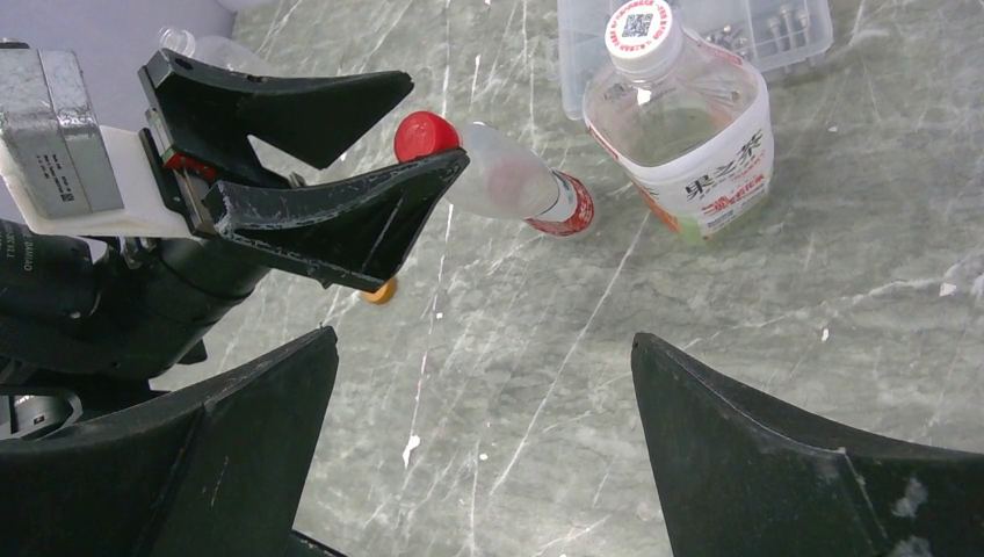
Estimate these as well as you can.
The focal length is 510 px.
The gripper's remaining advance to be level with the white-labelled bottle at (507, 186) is 6.8 inches.
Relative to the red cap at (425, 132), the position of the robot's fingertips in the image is lower.
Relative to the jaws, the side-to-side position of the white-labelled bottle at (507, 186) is 0.4 inches to the right.
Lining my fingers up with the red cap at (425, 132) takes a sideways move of 1.3 inches to the left.
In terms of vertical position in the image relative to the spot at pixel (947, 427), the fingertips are further up.
